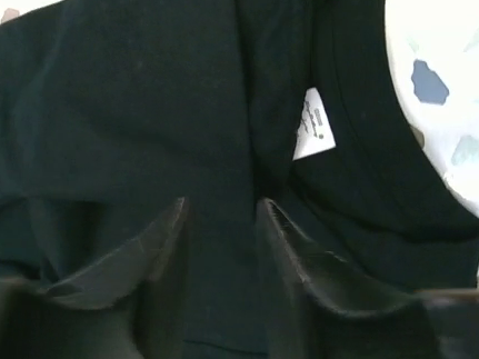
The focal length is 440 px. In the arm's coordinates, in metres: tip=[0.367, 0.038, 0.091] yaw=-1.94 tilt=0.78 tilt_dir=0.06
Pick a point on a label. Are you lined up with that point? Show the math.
Label: pixel (315, 138)
Going straight down, the gripper lands at: (278, 170)
Gap right in the picture ~ 0.015 m
Gap up in the picture ~ 0.016 m
Picture right, in the arm's axes = (cos(yaw), sin(yaw)) = (cos(-1.94), sin(-1.94)) = (-0.361, -0.933)
Picture up, in the arm's axes = (-sin(yaw), cos(yaw)) = (0.933, -0.361)
Move = gap right * picture right + gap up * picture up = 0.015 * (-0.361, -0.933) + 0.016 * (0.933, -0.361) = (0.010, -0.020) m
New position = tip + move = (0.367, 0.038) + (0.010, -0.020) = (0.377, 0.018) m
Length of the move = sqrt(0.010**2 + (-0.020)**2) = 0.022 m
Lined up (within 0.02 m)? 0.022 >= 0.02, so no
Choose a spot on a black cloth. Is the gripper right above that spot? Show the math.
Black cloth: pixel (149, 89)
Going straight down, the gripper lands at: (278, 170)
Gap right in the picture ~ -0.063 m
Gap up in the picture ~ 0.039 m
Picture right, in the arm's axes = (cos(yaw), sin(yaw)) = (cos(-1.94), sin(-1.94)) = (-0.361, -0.933)
Picture up, in the arm's axes = (-sin(yaw), cos(yaw)) = (0.933, -0.361)
Move = gap right * picture right + gap up * picture up = -0.063 * (-0.361, -0.933) + 0.039 * (0.933, -0.361) = (0.059, 0.045) m
New position = tip + move = (0.367, 0.038) + (0.059, 0.045) = (0.426, 0.083) m
Length of the move = sqrt(0.059**2 + 0.045**2) = 0.074 m
Lined up (within 0.02 m)? 0.074 >= 0.02, so no
